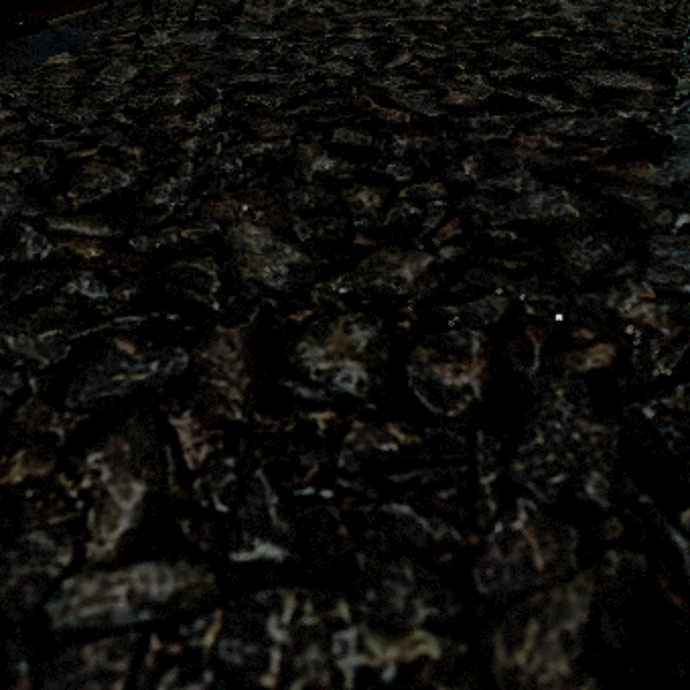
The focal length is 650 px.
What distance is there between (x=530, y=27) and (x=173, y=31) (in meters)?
0.64

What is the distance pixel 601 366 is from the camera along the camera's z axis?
18.2 inches

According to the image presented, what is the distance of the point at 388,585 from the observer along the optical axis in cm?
35

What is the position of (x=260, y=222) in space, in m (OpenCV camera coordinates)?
(-0.08, -0.12, 0.60)

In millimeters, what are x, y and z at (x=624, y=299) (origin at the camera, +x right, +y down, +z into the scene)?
(214, -39, 516)

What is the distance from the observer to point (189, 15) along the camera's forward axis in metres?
1.17

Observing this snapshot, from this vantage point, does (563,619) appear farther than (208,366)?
No

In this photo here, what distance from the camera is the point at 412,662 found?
1.06ft

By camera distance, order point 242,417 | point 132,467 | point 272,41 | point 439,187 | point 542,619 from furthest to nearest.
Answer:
point 272,41
point 439,187
point 242,417
point 132,467
point 542,619

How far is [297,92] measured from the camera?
85cm

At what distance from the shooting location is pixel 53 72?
0.92m

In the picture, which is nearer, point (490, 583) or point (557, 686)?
point (557, 686)

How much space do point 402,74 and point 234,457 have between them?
0.70 meters

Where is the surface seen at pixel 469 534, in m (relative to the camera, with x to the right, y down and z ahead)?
(0.06, 0.10, 0.37)

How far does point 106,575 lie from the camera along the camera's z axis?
0.35m

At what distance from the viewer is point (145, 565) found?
0.35 meters

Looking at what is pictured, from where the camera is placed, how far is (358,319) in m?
0.50

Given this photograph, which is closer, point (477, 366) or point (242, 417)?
point (242, 417)

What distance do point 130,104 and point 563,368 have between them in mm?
661

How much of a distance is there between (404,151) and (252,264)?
27 cm

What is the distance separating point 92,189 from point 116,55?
47 cm

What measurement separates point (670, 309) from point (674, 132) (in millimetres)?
400

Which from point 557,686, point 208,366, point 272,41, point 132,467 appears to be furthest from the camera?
point 272,41
